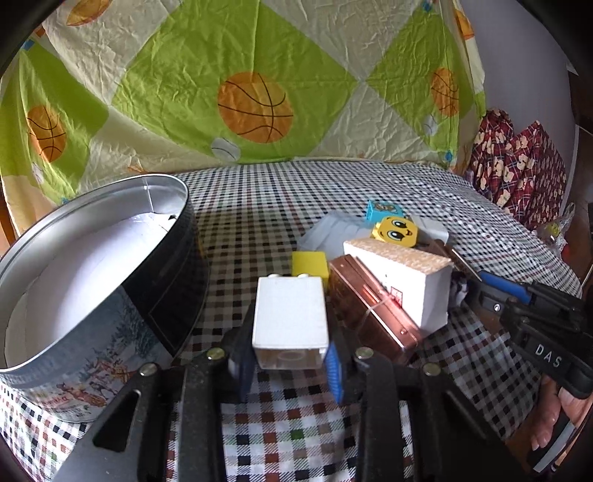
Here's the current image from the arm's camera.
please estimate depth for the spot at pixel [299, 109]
15.9 inches.
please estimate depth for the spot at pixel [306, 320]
3.7 inches.
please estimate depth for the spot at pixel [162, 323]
4.2 inches.
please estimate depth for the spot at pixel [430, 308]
3.8 inches.
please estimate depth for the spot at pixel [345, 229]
8.3 inches.
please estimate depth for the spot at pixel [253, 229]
9.8 inches.
